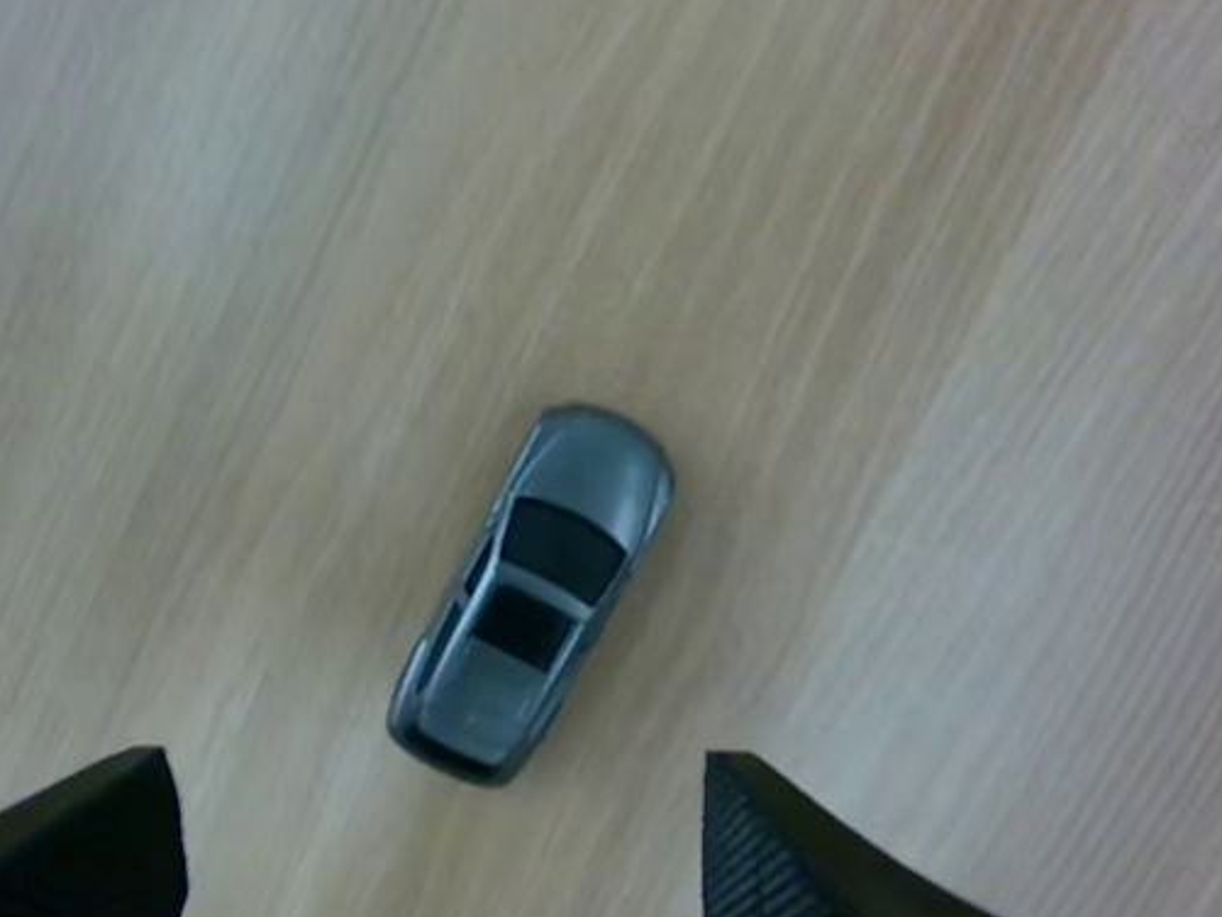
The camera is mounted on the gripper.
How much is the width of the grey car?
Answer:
About 1.0 inches
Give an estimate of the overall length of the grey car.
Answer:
About 2.7 inches
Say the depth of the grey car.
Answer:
About 6.2 inches
